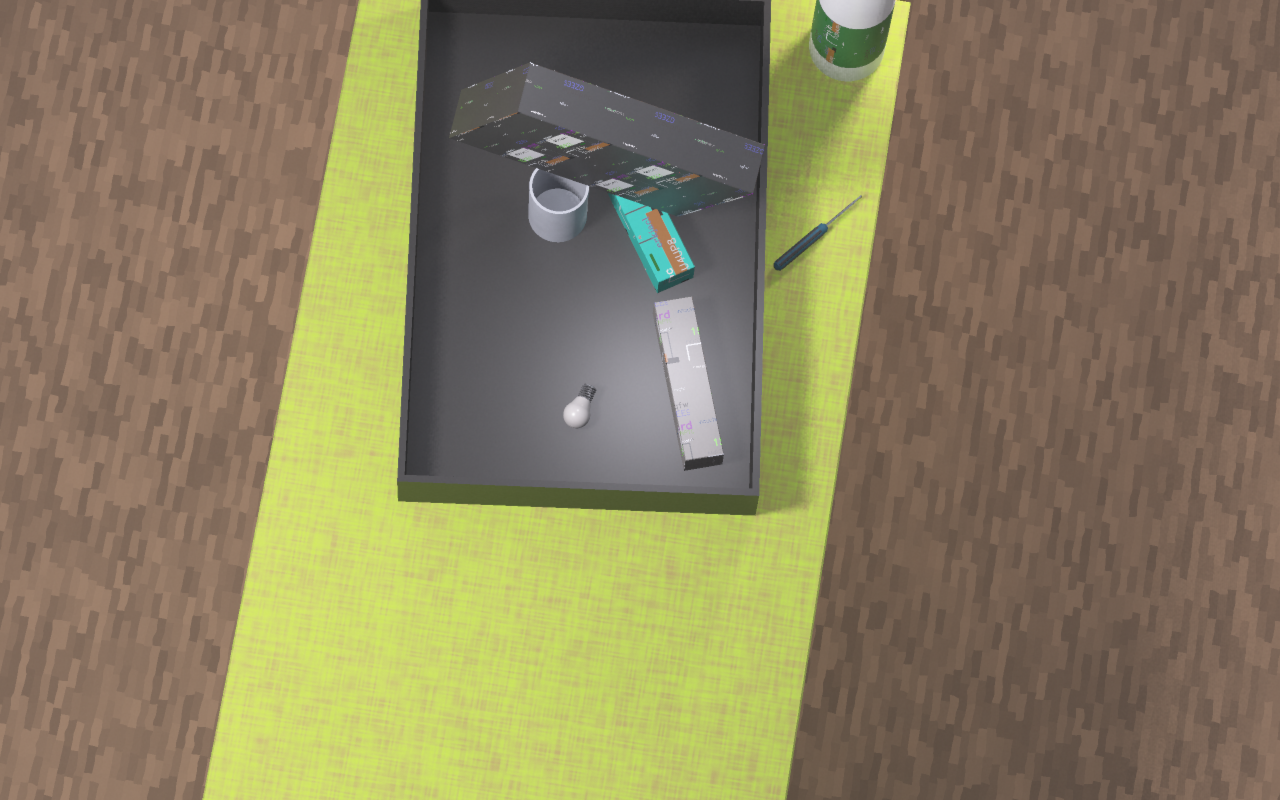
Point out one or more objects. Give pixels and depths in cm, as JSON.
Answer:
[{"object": "mug", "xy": [556, 206], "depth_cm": 550.6}, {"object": "screwdriver", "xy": [807, 241], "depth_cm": 549.7}]

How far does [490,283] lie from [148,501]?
2.566ft

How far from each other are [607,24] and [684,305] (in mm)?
370

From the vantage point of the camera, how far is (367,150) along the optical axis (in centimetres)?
552.6

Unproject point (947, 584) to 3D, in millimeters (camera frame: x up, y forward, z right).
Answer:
(-232, 6067, 386)

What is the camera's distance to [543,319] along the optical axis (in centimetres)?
546.6

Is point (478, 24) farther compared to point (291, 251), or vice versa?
point (291, 251)

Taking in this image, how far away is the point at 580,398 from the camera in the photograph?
5.413 meters

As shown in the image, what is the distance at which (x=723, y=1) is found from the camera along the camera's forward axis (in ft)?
18.127

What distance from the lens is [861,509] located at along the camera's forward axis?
609.4 cm

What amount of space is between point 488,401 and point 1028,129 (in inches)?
44.41

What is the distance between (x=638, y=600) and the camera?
17.614 ft

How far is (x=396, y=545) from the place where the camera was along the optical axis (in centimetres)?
537.9

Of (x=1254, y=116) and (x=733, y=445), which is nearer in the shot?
(x=733, y=445)

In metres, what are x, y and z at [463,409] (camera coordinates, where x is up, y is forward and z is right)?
(-0.011, 5.429, -0.198)

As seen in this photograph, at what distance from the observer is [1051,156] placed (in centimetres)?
625.5

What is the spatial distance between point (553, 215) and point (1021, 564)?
972 millimetres
